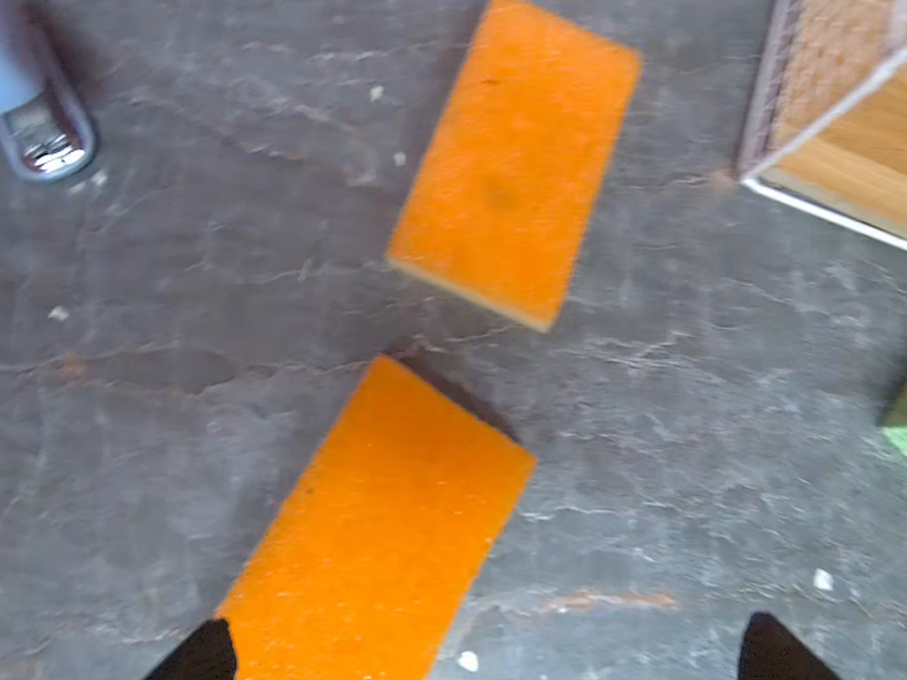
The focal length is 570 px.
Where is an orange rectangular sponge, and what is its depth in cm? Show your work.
Position in the image: (343, 600)
Opposite edges: (268, 530), (449, 625)
Apparent size = sqrt((449 - 268)^2 + (625 - 530)^2) = 204 px
Physical size ≈ 6.6 cm
Distance = focal length * physical size / apparent size = 570 * 6.6 / 204 = 18.4 cm
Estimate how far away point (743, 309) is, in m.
0.245
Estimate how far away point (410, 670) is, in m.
0.184
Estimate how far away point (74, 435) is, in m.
0.202
